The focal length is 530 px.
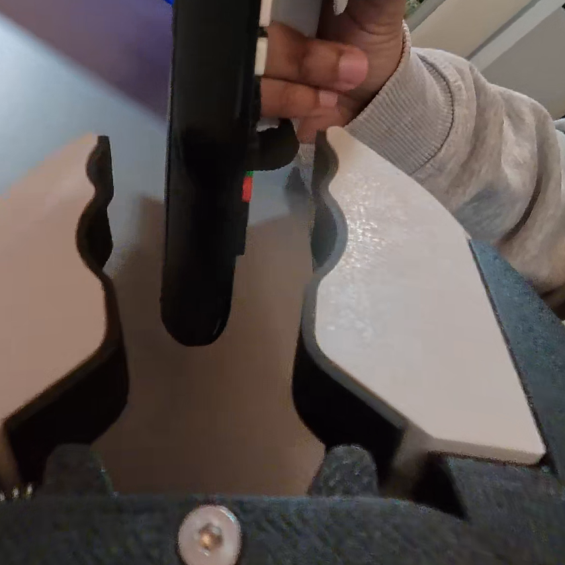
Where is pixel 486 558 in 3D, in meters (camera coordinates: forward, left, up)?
(0.057, -0.018, -0.024)

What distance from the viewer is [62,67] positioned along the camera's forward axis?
0.760 ft

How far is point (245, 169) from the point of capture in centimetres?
11.0

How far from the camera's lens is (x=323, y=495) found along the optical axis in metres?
0.06

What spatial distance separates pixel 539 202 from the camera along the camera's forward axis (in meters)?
0.34

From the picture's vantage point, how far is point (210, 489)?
18.3cm

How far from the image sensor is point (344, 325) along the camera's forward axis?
0.08 m

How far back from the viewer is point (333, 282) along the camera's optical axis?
0.284ft

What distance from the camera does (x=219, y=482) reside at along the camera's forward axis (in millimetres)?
187

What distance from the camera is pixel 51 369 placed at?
0.232 feet
